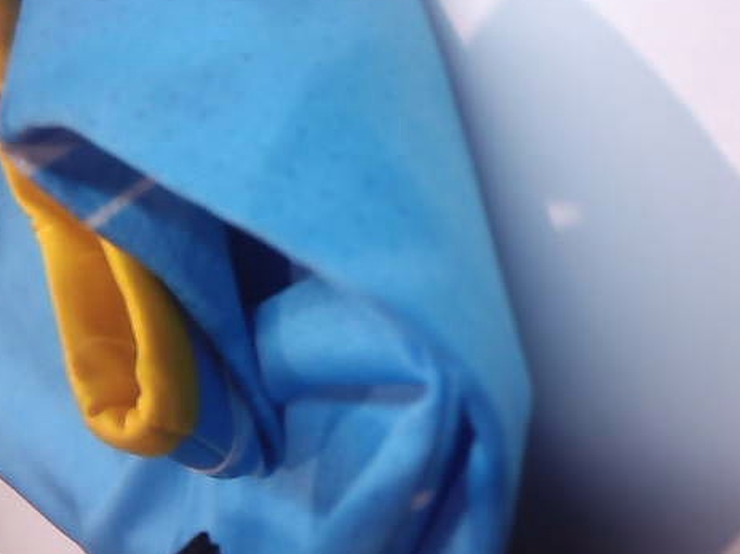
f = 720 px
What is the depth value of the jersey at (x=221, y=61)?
The camera is separated from the jersey at (x=221, y=61) by 8 centimeters.
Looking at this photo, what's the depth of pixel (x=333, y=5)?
The estimated depth of pixel (x=333, y=5) from the camera is 8 centimeters.
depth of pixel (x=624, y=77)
The depth of pixel (x=624, y=77) is 8 centimeters.
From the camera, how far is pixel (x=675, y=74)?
From the viewpoint of this photo, pixel (x=675, y=74) is 7 centimeters away.
